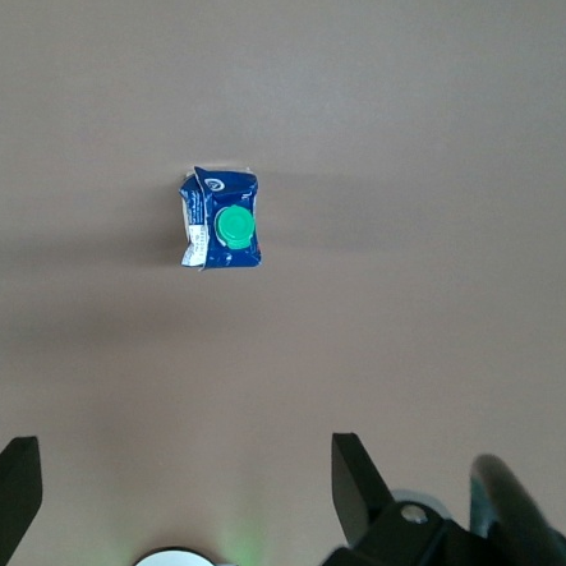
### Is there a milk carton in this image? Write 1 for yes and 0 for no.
1

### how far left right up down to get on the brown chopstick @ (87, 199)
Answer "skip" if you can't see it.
skip

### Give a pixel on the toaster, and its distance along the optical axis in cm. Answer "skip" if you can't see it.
skip

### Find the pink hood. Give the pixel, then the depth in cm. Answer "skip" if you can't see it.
skip

